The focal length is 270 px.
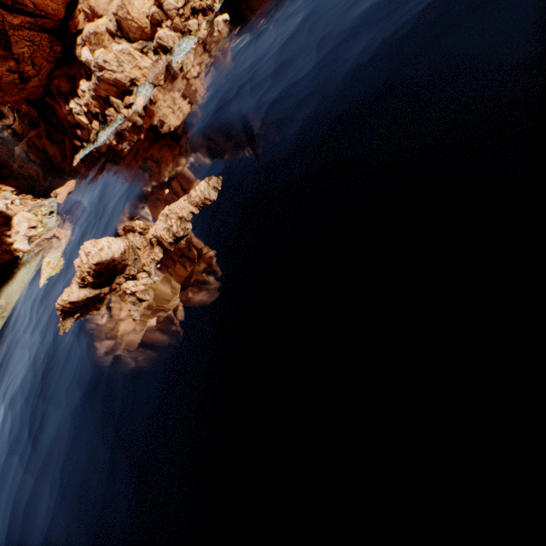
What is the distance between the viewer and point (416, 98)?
404 inches

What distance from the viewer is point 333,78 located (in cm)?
1398

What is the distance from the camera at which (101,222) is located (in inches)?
1083

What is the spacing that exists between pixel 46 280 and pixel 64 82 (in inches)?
1560

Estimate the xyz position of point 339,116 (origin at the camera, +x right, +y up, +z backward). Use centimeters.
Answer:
(301, 713, -1243)

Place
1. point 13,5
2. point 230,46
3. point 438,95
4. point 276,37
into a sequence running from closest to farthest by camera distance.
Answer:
point 438,95, point 276,37, point 230,46, point 13,5

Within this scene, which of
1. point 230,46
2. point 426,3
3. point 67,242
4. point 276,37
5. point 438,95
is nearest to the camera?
point 438,95

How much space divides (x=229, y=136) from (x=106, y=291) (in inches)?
544

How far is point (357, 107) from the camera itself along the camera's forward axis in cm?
1197

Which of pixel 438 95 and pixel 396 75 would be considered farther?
pixel 396 75

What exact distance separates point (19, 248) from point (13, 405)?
1062 inches

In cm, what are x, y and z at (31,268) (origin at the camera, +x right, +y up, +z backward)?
(-3236, 63, -3666)

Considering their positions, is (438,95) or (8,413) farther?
(8,413)

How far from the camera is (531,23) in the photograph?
347 inches

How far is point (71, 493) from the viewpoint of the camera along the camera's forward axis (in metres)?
12.6

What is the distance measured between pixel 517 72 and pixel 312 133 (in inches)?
288

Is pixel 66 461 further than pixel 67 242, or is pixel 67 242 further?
pixel 67 242

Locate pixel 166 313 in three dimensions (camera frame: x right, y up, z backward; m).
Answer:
(-5.44, -2.08, -13.99)

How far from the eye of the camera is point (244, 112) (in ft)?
60.9

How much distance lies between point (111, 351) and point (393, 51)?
20838 mm

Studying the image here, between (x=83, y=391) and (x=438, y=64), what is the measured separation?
76.3 feet

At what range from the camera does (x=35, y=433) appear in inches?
670

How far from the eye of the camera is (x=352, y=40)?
14414 millimetres
